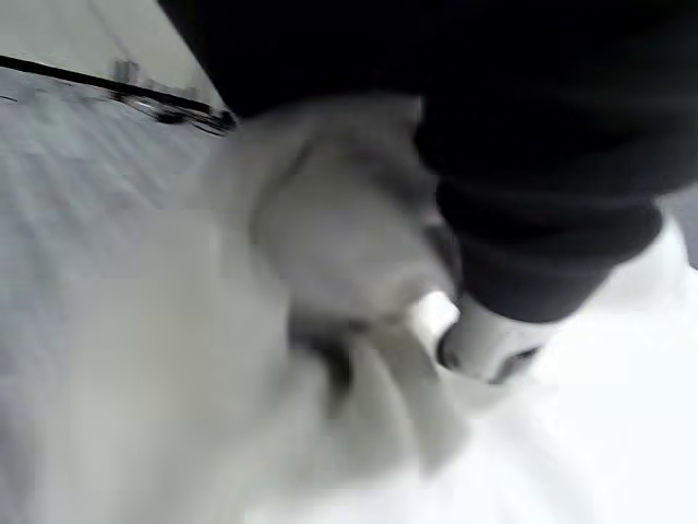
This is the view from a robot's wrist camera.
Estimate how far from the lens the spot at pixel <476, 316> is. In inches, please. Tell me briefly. Along the camera's viewing axis, the spot at pixel <476, 316> is 4.1 in out.
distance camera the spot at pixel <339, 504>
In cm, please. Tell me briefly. Relative to the camera, the spot at pixel <339, 504> sits at a depth of 14.1 cm.
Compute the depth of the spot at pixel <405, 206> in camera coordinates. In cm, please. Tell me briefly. The range from the camera to the spot at pixel <405, 206> is 10.4 cm.
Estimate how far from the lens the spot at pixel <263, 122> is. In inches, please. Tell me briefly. The camera sees the spot at pixel <263, 122> at a depth of 4.3 in.
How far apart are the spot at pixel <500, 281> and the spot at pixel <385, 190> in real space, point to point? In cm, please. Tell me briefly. The spot at pixel <500, 281> and the spot at pixel <385, 190> are 4.3 cm apart.
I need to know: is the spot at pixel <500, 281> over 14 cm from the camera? no
